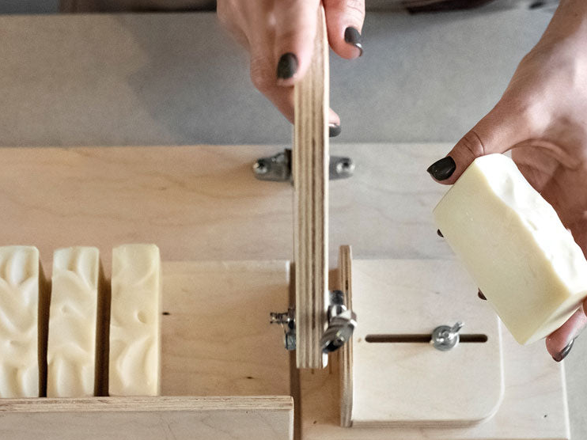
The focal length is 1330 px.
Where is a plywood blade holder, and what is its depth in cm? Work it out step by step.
Position in the image: (311, 221)
Edges: (314, 367), (320, 6)
Apparent span = √((320 - 314)² + (367 - 6)²) = 361 px
Real span ≈ 15.6 cm
Distance = focal length · real span / apparent span = 1330 · 15.6 / 361 = 57.5 cm
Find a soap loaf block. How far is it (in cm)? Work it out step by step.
Position in the image: (515, 248)
Edges: (466, 171), (562, 323)
Apparent span = √((562 - 466)² + (323 - 171)²) = 180 px
Real span ≈ 8.2 cm
Distance = focal length · real span / apparent span = 1330 · 8.2 / 180 = 60.6 cm
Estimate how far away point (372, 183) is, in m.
0.73
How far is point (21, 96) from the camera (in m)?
0.77
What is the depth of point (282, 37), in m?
0.57
